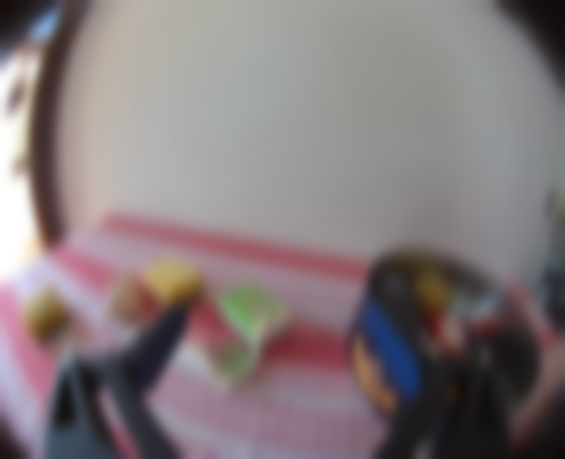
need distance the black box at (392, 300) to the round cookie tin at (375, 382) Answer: 7.8 centimeters
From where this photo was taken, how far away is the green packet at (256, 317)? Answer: 19.5 centimeters
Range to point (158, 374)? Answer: 6.7 centimeters
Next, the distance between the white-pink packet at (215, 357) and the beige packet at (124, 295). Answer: 13.6 centimeters
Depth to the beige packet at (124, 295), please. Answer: 19.9 centimeters
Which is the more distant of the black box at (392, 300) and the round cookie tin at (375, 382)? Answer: the black box
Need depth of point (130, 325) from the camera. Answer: 18.5 centimeters
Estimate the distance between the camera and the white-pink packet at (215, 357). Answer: 15.8 centimeters
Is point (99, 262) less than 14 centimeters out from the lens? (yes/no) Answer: no
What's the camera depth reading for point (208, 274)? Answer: 29.7 centimeters
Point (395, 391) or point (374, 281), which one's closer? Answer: point (395, 391)
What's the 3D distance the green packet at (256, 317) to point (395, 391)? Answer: 13.9 centimeters
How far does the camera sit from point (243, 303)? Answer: 21.2 centimeters
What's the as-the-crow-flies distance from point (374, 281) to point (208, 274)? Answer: 21.8 centimeters
